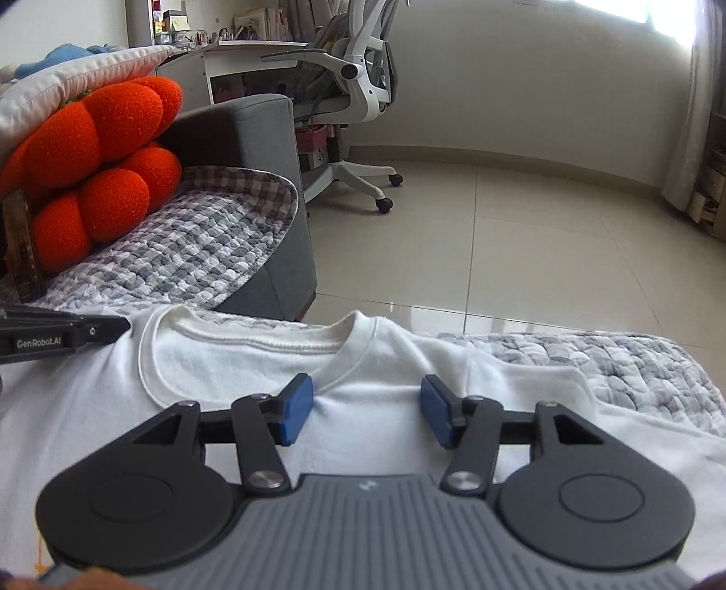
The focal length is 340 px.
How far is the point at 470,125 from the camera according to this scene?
64.46 inches

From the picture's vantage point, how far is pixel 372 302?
0.869m

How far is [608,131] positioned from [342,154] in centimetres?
151.7

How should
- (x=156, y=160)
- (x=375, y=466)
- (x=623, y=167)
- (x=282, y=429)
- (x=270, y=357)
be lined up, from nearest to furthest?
1. (x=282, y=429)
2. (x=375, y=466)
3. (x=270, y=357)
4. (x=156, y=160)
5. (x=623, y=167)

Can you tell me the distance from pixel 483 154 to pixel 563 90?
0.634 meters

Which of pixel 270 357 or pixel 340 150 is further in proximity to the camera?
pixel 340 150

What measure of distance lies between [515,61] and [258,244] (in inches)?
68.96

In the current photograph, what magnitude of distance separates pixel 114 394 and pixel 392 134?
199.1cm

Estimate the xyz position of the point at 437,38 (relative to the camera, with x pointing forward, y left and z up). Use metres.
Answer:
(1.379, -0.393, 1.420)

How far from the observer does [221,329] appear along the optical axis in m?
0.206

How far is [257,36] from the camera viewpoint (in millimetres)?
1297

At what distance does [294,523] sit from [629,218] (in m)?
1.781

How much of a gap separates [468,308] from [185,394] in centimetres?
75.6

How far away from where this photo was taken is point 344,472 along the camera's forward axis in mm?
119

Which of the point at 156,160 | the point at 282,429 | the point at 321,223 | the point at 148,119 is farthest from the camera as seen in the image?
the point at 321,223

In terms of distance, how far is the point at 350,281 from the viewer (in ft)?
3.117

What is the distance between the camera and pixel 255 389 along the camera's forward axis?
15.3 centimetres

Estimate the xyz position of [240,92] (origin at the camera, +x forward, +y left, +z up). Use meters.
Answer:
(1.286, 0.581, 0.980)

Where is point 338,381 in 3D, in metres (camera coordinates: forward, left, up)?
(0.154, 0.012, -0.037)

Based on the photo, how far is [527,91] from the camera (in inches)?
55.20

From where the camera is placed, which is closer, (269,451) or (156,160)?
(269,451)

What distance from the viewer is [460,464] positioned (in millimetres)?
61

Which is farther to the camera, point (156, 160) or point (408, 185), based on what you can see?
point (408, 185)
